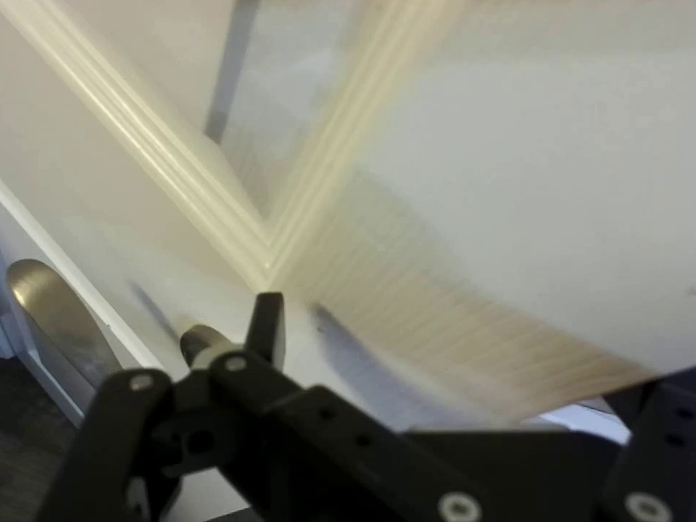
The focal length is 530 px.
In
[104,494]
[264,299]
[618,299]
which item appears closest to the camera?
[104,494]

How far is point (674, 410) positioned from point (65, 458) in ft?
0.339

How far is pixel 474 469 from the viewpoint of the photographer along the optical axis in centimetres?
8.8

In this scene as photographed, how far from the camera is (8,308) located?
806mm

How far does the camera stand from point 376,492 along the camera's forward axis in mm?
73

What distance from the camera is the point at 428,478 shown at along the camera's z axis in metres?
0.075

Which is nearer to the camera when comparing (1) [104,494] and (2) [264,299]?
(1) [104,494]

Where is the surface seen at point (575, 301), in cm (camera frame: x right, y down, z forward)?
(4.5, 0.8, 10.7)

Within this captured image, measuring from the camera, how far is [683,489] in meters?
0.074

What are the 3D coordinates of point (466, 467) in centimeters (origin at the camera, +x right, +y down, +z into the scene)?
(1.9, 3.4, 8.8)

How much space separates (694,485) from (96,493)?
8.6 cm

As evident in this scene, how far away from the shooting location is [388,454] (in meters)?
0.081

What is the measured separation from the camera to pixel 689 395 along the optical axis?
0.326ft

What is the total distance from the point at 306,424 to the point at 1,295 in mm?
845

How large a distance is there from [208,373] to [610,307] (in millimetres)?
82

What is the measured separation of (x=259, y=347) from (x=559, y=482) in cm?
6.8

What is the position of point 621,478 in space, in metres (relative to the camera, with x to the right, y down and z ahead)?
(0.038, 0.031, 0.076)

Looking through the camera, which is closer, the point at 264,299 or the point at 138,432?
the point at 138,432

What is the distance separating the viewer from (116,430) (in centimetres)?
9.1

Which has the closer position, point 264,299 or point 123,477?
point 123,477

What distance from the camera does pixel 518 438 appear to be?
9.7cm

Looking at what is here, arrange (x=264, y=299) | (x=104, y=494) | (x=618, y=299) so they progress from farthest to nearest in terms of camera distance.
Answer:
(x=264, y=299) > (x=618, y=299) > (x=104, y=494)
